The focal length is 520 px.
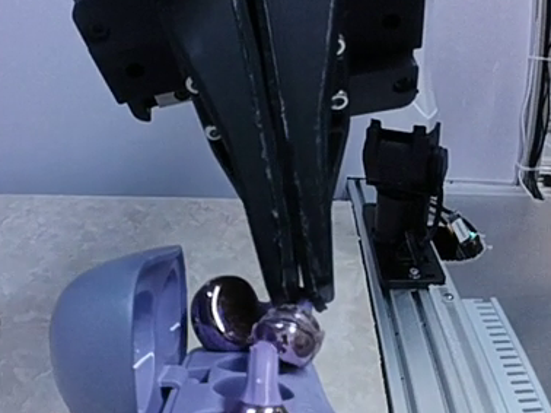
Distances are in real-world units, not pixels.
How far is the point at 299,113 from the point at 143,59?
6.1 centimetres

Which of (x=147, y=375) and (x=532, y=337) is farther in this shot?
(x=532, y=337)

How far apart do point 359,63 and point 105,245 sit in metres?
0.504

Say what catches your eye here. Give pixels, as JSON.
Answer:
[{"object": "silvery earbud", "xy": [286, 334]}]

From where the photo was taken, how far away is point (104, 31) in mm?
129

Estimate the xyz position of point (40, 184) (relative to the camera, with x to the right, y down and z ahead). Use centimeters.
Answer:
(-40.5, -3.8, 82.5)

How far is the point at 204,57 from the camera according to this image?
110mm

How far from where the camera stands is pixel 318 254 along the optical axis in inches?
4.04

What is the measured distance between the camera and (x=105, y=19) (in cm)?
12.4

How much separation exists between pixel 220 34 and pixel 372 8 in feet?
0.176

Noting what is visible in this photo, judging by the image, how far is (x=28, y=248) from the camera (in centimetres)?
58.3

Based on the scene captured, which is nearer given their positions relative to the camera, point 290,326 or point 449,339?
point 290,326

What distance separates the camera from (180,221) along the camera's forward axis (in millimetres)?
658

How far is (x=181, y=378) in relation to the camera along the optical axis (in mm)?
83

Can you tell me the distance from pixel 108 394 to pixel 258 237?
4.4cm

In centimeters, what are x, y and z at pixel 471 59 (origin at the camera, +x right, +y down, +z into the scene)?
(29.6, -21.9, 71.5)

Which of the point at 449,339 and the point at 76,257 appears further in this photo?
the point at 76,257

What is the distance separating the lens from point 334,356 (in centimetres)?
41.6
